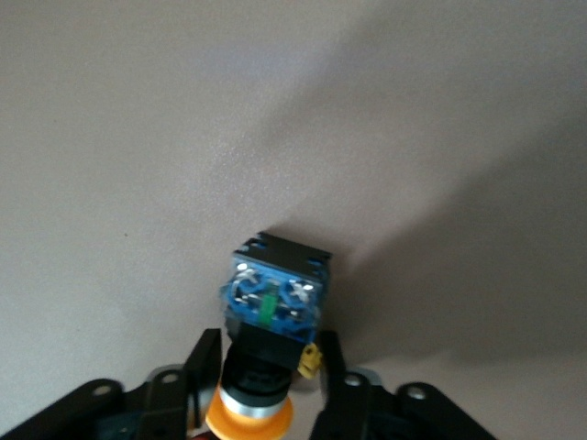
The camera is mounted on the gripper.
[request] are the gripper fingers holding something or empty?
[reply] There's a part with a blue and black body between the two fingers, so they look to be holding it.
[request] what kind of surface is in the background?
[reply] plain, smooth greyish-beige surface
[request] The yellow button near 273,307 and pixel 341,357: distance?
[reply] 3.2 centimeters
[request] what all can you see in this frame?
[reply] A push-button-like part with an orange cap and a blue and black body, two black gripper fingers, and a plain surface with shadows on it.
